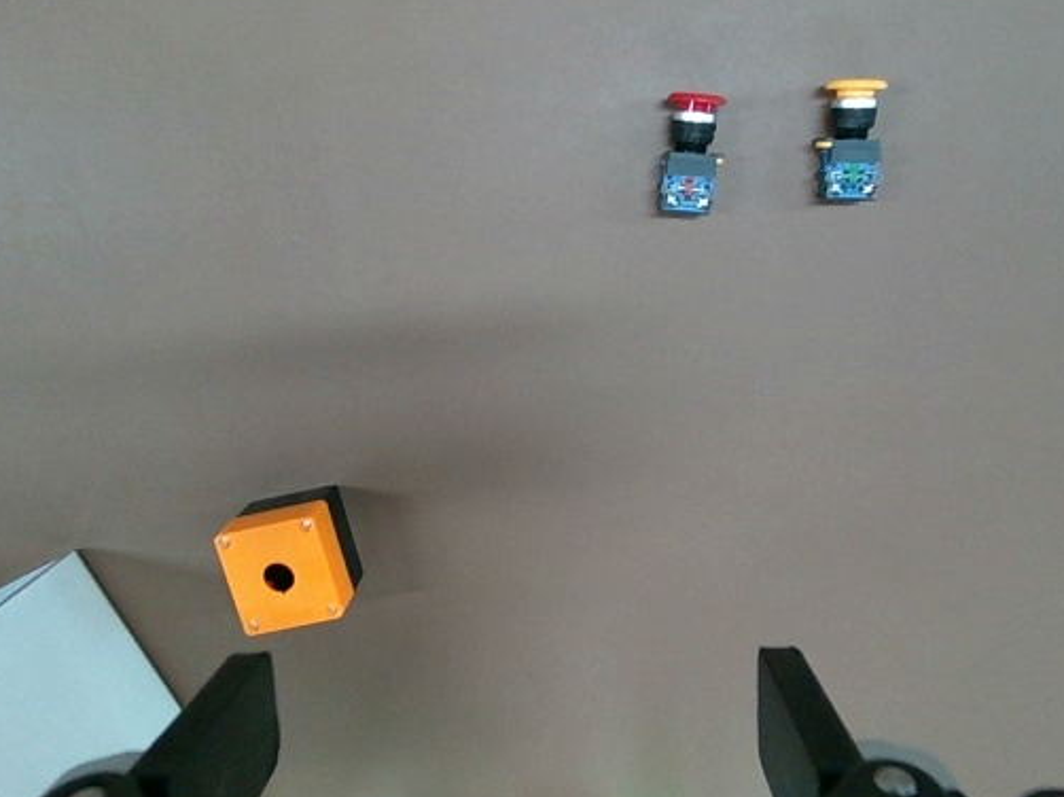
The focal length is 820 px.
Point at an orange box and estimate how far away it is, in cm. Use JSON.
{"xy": [285, 552], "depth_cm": 55.6}
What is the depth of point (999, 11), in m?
0.539
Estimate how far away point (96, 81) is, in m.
0.551
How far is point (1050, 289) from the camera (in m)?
0.580
